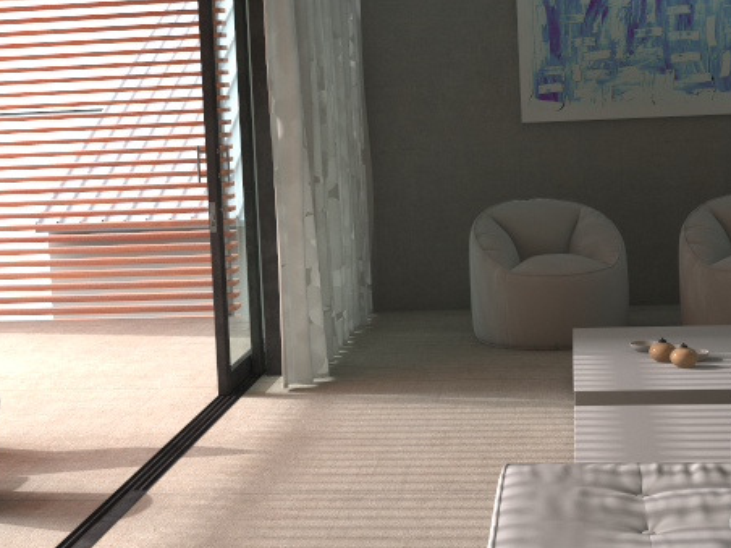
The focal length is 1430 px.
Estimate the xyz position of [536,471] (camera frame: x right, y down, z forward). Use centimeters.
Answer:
(50, 57, 426)

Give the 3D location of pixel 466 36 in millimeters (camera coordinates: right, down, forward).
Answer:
(670, -1572, 9361)

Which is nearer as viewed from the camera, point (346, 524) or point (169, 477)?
point (346, 524)

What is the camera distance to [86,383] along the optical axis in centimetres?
788

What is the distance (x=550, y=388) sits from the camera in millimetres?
7150

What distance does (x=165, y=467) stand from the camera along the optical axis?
6.05 meters

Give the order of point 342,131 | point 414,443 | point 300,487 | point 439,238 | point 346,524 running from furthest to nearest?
point 439,238 > point 342,131 > point 414,443 > point 300,487 > point 346,524

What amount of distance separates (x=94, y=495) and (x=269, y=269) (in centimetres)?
221

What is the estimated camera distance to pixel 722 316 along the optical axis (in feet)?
25.9

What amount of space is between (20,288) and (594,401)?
537 cm

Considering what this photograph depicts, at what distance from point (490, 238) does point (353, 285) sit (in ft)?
3.30

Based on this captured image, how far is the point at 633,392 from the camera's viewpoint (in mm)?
5928

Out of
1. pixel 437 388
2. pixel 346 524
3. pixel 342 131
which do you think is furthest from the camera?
pixel 342 131

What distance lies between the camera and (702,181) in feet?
30.5

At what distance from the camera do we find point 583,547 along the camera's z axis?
11.9ft

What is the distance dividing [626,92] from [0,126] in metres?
11.5

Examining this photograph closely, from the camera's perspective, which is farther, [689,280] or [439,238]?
[439,238]

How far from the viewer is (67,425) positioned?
6.93 meters

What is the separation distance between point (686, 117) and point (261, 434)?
4115mm

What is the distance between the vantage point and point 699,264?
8005 mm

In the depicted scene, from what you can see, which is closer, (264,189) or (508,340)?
(264,189)

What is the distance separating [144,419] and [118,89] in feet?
11.5

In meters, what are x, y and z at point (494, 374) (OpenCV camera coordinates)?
(0.67, 0.52, 7.55)
